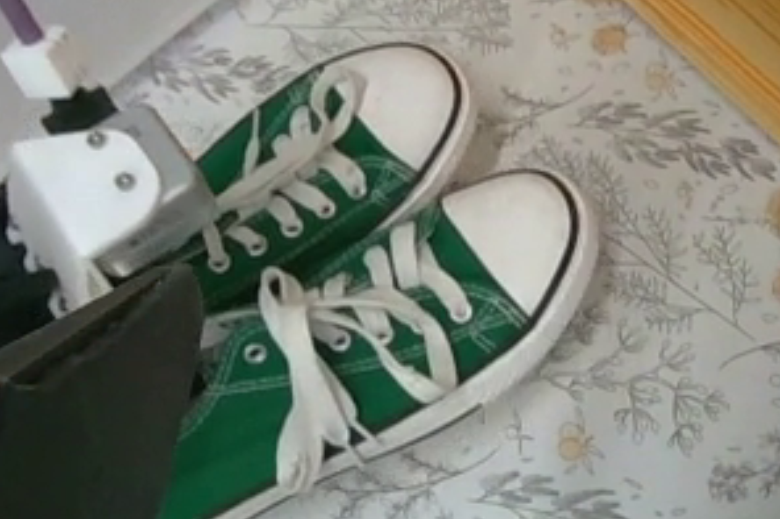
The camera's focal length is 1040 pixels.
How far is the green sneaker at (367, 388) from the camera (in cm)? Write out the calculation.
Real size ≈ 7.9 cm
Edge pixels: (313, 279), (397, 449)
Size in the image = √((397 − 313)² + (449 − 279)²) = 190 px
Depth = focal length × real size / size in the image = 1040 × 7.9 / 190 = 43.2 cm
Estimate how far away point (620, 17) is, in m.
0.588
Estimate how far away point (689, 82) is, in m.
0.561
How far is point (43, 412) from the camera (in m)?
0.099
